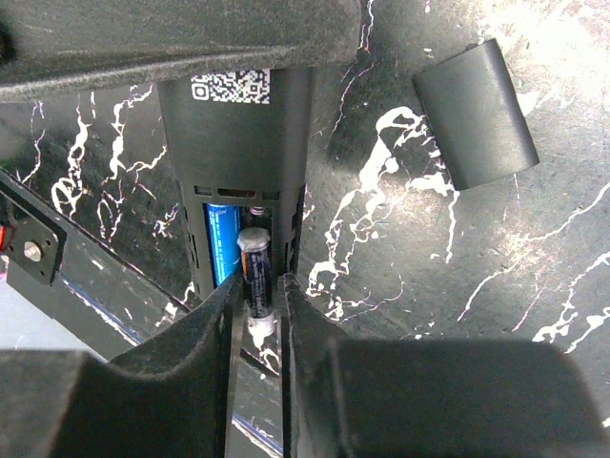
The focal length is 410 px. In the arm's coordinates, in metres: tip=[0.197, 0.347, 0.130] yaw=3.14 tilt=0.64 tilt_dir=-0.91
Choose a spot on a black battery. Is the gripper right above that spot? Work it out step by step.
Black battery: at (256, 275)
Spot straight below the gripper: (258, 282)
Offset right in the picture ≈ 0.004 m
Offset up in the picture ≈ 0.008 m
Picture right, in the arm's axes = (cos(yaw), sin(yaw)) = (cos(3.14), sin(3.14)) = (-1.000, 0.002)
Picture up, in the arm's axes = (-sin(yaw), cos(yaw)) = (-0.002, -1.000)
Move = offset right × picture right + offset up × picture up = 0.004 × (-1.000, 0.002) + 0.008 × (-0.002, -1.000) = (-0.004, -0.008) m
New position = tip + move = (0.197, 0.347) + (-0.004, -0.008) = (0.193, 0.339) m
Length of the move = √((-0.004)² + (-0.008)²) = 0.009 m
Lined up (within 0.02 m)? 0.009 < 0.02, so yes
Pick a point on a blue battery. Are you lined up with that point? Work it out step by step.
Blue battery: at (220, 239)
Spot straight below the gripper: (258, 282)
Offset right in the picture ≈ -0.005 m
Offset up in the picture ≈ 0.021 m
Picture right, in the arm's axes = (cos(yaw), sin(yaw)) = (cos(3.14), sin(3.14)) = (-1.000, 0.002)
Picture up, in the arm's axes = (-sin(yaw), cos(yaw)) = (-0.002, -1.000)
Move = offset right × picture right + offset up × picture up = -0.005 × (-1.000, 0.002) + 0.021 × (-0.002, -1.000) = (0.005, -0.021) m
New position = tip + move = (0.197, 0.347) + (0.005, -0.021) = (0.202, 0.326) m
Length of the move = √(0.005² + (-0.021)²) = 0.022 m
Lined up (within 0.02 m)? 0.022 ≥ 0.02, so no
